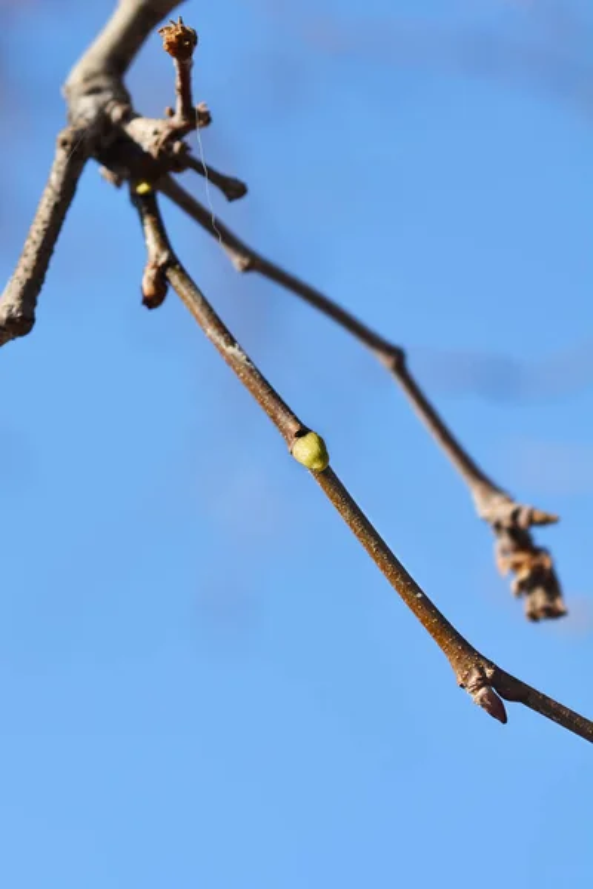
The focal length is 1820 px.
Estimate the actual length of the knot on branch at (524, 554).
Best guess, 21 millimetres.
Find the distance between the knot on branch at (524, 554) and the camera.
282 millimetres, roughly.
